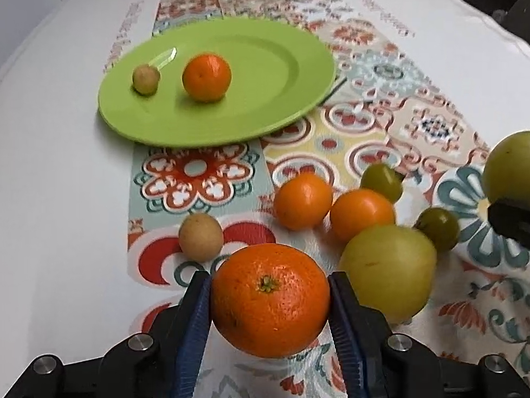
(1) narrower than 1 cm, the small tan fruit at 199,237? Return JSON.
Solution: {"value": false}
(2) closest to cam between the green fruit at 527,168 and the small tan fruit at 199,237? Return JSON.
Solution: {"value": "green fruit"}
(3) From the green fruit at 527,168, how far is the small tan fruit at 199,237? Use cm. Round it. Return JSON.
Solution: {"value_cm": 17}
